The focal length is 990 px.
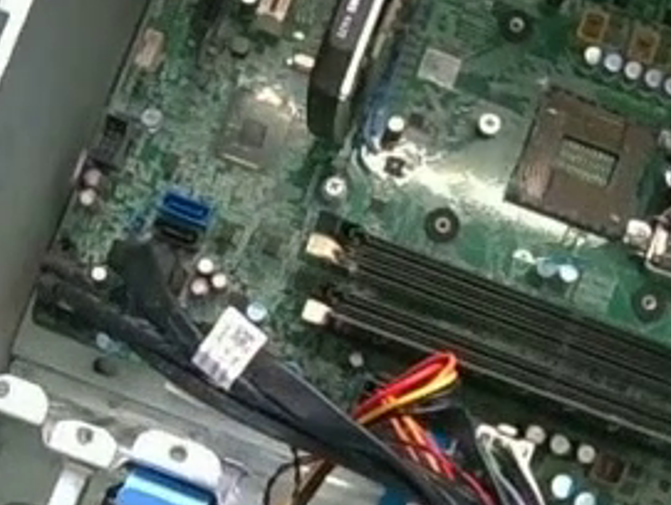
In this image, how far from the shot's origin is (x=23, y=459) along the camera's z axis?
0.332 metres

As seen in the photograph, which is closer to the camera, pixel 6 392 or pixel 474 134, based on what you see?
pixel 6 392

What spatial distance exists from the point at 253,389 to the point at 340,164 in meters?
0.110

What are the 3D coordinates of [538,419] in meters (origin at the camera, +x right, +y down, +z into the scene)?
(0.067, 0.056, 0.324)

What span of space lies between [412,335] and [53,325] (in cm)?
11.9

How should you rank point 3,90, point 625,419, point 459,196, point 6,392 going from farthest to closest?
point 459,196 > point 625,419 > point 3,90 > point 6,392

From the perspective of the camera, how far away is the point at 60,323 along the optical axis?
12.67 inches

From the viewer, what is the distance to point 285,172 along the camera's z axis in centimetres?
34.0

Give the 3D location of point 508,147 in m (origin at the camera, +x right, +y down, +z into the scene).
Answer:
(0.059, -0.035, 0.346)

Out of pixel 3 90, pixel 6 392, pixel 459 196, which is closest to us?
pixel 6 392

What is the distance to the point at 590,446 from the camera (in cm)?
32.5

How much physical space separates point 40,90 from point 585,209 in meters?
0.182

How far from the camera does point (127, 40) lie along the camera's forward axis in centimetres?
33.9

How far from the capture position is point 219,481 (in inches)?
7.21

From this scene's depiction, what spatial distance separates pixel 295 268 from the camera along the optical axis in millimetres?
334

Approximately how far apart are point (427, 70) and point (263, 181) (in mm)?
69

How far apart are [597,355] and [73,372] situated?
178 millimetres

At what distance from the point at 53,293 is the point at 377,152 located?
0.119m

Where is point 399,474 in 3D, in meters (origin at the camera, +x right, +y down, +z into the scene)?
(0.017, 0.060, 0.261)

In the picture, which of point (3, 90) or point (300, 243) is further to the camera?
point (300, 243)

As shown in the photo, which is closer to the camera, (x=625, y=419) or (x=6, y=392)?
(x=6, y=392)

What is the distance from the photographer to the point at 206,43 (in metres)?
0.341

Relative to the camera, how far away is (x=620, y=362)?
1.071ft
